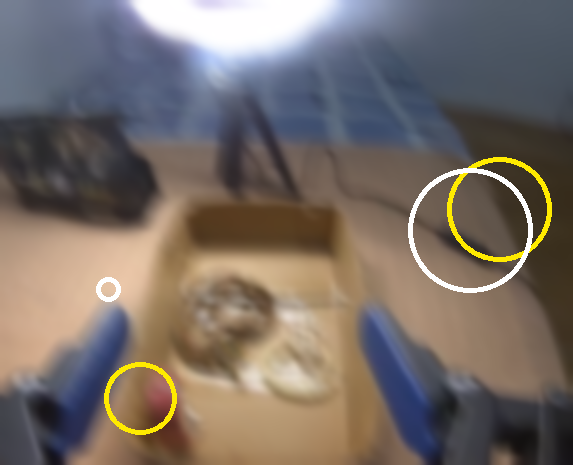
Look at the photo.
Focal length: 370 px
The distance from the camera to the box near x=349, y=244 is 0.35 m.
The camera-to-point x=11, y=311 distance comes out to 0.32 m.
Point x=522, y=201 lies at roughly 1.08 m from the camera.
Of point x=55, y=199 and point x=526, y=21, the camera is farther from point x=526, y=21.
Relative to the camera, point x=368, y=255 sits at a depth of 0.41 m.
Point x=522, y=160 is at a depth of 1.28 m.
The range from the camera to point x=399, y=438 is 0.26 m.
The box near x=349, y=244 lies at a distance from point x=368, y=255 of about 0.08 m.
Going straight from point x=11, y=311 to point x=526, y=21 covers 2.03 m.
